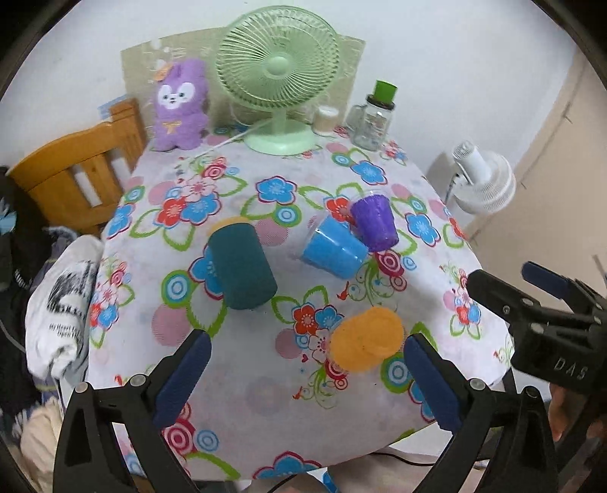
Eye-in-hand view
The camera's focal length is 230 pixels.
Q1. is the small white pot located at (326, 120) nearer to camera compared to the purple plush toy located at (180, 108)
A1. no

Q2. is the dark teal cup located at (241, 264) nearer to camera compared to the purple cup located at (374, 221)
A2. yes

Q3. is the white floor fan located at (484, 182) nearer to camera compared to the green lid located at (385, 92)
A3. no

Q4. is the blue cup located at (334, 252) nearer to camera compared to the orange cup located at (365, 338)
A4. no

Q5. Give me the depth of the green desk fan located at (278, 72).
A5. ~27.9 centimeters

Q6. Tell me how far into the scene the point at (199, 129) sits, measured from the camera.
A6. ~43.3 centimeters

